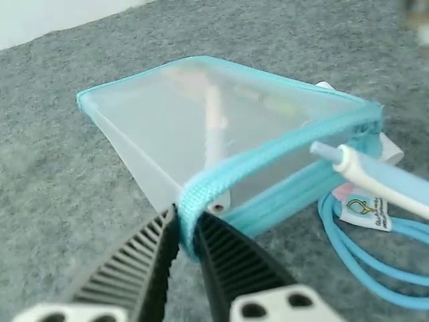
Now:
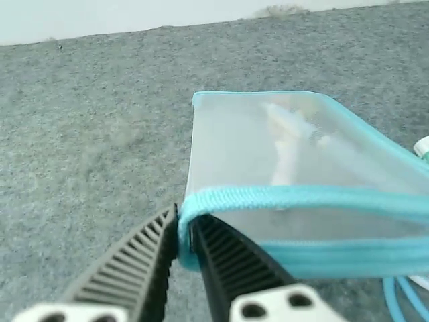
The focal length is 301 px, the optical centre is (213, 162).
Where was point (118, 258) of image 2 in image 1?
on the gripper
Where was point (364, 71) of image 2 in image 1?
[256, 35]
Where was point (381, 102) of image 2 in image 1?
[276, 61]
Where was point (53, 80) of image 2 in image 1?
out of view
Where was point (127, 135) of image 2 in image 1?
[28, 159]
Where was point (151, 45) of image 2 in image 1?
[39, 56]
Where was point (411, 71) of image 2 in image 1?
[299, 25]
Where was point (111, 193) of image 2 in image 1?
[20, 226]
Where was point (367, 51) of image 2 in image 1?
[256, 15]
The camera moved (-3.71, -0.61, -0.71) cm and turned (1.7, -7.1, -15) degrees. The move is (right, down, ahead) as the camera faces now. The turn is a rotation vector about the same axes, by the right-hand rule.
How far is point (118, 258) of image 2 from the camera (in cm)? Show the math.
In image 1: it moves with the camera, so can't triangulate
Depth by eye: about 9.3 cm
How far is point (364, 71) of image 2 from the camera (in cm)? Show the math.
In image 1: (256, 35)
Lens distortion: small
Without the rotation = (256, 35) rotated by (-1.7, 7.1, 15) degrees = (325, 62)
Disparity in x = 325 - 364 = -39 px
Pixels from centre = 325 - 213 = 112 px
Depth = (focal length * move right - pixels from centre * move ahead) / disparity = (301 * (-3.71) - 112 * (-0.71)) / (-39) = (-1116.71 - (-79.52)) / (-39) = -1037.19 / (-39) = 26.6 cm
